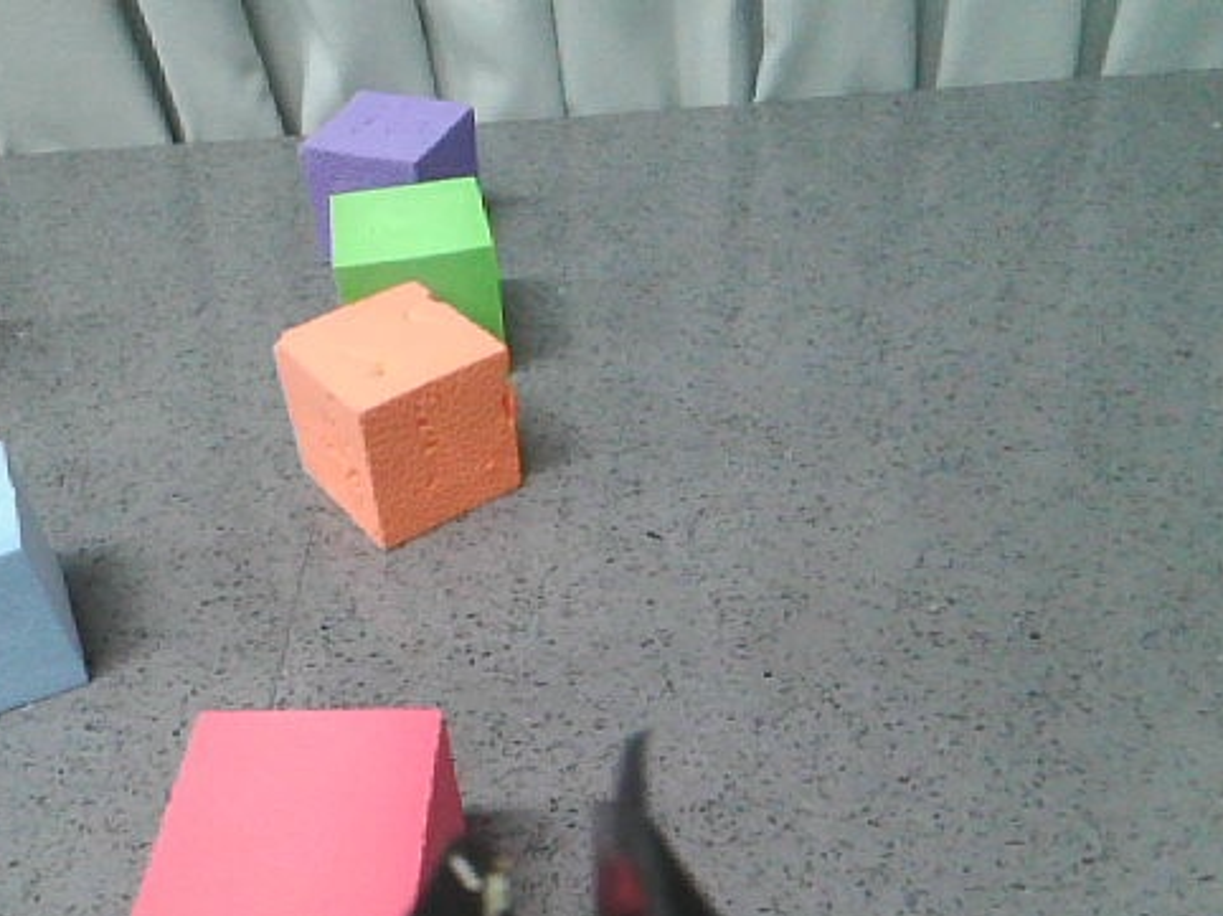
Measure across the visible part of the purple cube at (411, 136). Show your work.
True span ≈ 8.0 cm
Opposite edges: (310, 189), (468, 107)
Span in pixels = √((468 − 310)² + (189 − 107)²) = 178 px
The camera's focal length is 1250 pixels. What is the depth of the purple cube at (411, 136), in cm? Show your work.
Depth = focal length × true span / span in pixels = 1250 × 8.0 / 178 = 56.2 cm
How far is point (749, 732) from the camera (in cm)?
36.9
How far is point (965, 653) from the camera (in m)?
0.385
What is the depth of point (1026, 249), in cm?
55.3
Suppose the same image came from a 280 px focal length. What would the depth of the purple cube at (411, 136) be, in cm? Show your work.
Depth = focal length × true span / span in pixels = 280 × 8.0 / 178 = 12.6 cm
